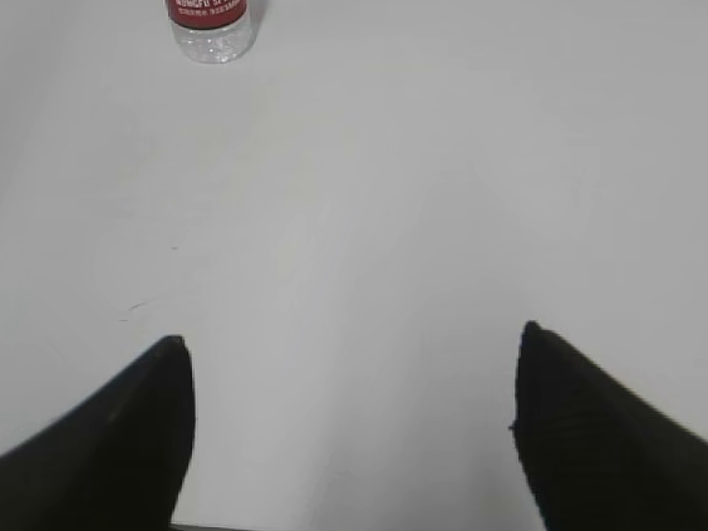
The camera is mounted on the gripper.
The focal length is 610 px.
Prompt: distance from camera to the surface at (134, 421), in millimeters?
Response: 93 mm

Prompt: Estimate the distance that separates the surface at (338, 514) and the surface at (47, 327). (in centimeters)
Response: 20.4 cm

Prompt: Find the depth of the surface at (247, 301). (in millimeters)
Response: 380 mm

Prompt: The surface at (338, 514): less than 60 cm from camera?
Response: Yes

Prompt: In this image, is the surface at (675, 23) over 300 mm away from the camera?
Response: Yes

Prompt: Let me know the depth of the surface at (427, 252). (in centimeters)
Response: 40.0 cm

